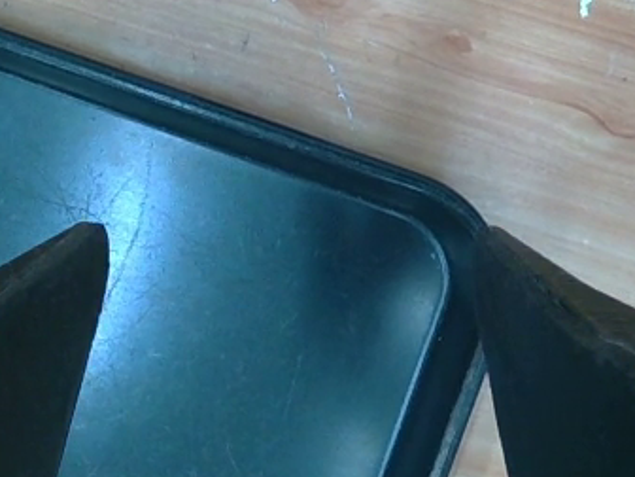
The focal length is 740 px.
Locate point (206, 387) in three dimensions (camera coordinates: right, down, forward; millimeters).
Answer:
(-38, 51, 262)

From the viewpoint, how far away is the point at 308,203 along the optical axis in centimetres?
25.0

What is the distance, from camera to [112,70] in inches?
8.85

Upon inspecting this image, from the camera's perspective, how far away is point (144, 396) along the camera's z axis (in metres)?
0.264

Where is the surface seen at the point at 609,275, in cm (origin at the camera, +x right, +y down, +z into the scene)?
(9.8, 1.2, 24.8)

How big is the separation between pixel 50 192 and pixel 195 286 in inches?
2.39

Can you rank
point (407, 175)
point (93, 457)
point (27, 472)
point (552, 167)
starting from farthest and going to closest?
1. point (93, 457)
2. point (552, 167)
3. point (407, 175)
4. point (27, 472)

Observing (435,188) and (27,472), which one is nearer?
(27,472)

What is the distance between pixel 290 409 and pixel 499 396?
0.454 feet

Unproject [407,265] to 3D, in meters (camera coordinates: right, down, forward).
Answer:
(0.030, 0.009, 0.250)

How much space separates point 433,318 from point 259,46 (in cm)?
10.9

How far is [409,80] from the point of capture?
24.3cm

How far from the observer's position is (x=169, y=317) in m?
0.259

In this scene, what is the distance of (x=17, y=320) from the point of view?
0.358ft

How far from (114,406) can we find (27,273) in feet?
0.525

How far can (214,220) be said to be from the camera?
253mm

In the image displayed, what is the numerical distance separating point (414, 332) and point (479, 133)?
0.230 ft

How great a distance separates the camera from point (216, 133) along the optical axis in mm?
237

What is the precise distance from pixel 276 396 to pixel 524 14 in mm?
154

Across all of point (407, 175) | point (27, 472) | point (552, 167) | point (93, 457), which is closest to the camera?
point (27, 472)

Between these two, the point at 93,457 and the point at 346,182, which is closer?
the point at 346,182

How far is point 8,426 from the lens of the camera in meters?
0.108
